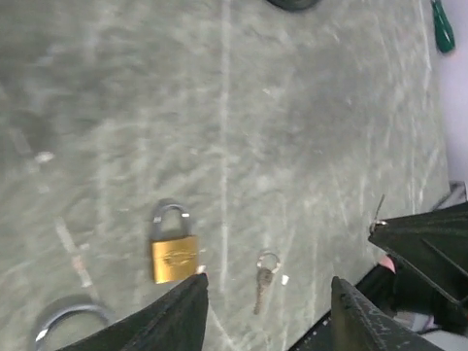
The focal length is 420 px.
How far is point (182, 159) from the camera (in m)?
0.324
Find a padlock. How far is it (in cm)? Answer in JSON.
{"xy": [173, 252], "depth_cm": 31.4}
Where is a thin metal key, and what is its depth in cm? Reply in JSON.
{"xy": [264, 276], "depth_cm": 40.4}
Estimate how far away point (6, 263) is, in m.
0.243
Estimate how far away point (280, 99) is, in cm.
39.8
